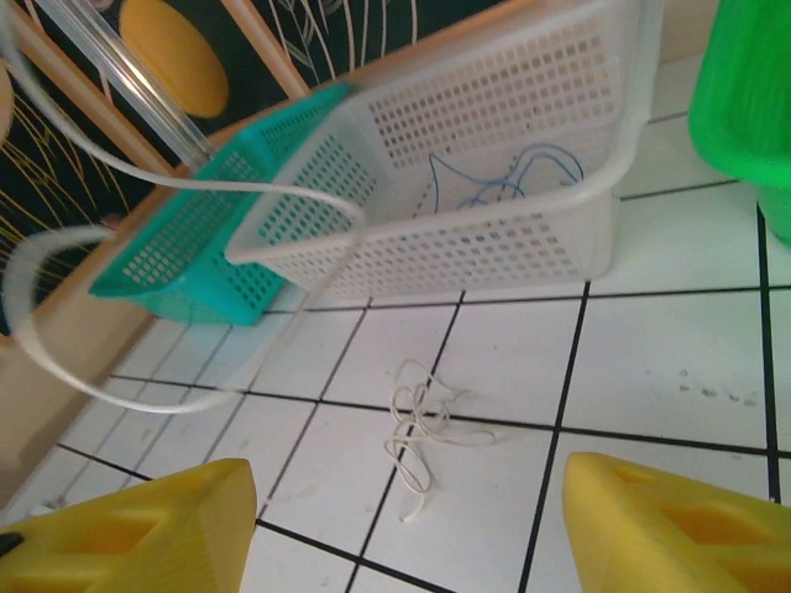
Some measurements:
### If this photo were placed immediately to the left of another photo, would the green basket at [739, 110] be closer to the join than to this photo's outer edge? Answer in JSON.
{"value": "yes"}

### Was the camera aimed too far left to have the green basket at [739, 110] centred? Answer in JSON.
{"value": "yes"}

